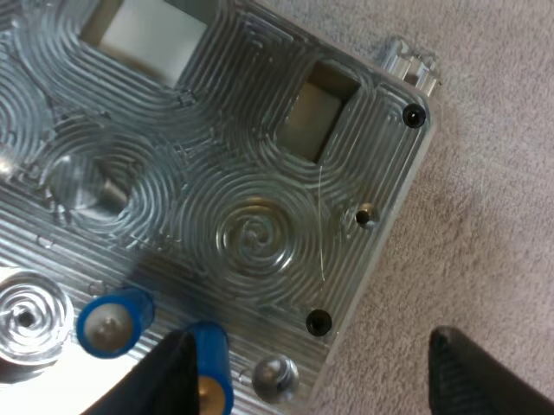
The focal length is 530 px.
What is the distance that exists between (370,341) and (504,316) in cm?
7.7

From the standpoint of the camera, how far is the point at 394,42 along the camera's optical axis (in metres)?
0.279

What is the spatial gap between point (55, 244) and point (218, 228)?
0.191 ft

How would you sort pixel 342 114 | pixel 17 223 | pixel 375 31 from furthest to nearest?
pixel 375 31 > pixel 342 114 > pixel 17 223

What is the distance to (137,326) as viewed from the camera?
0.153m

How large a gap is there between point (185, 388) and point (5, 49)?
5.82 inches

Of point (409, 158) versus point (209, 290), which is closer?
point (209, 290)

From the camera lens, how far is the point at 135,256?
19.6 centimetres

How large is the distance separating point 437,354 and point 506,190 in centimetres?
20.4

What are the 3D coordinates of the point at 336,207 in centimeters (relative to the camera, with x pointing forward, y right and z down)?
(21.1, 2.1, -0.3)

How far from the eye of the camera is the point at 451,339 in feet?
0.348

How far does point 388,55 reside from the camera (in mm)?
276

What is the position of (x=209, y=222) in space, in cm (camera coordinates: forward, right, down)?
(20.1, -2.8, 0.3)

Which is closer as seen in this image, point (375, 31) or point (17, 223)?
point (17, 223)

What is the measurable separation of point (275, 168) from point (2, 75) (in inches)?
4.07

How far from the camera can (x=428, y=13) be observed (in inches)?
11.25

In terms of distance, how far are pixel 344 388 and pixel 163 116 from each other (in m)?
0.159

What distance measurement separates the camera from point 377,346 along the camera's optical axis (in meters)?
0.269

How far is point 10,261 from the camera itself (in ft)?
0.616

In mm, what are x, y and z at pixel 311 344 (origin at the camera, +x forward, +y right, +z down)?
(206, 11, 50)

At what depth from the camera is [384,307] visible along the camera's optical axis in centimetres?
27.0

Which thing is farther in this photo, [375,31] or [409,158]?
[375,31]

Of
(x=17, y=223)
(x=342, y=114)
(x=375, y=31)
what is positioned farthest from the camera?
(x=375, y=31)
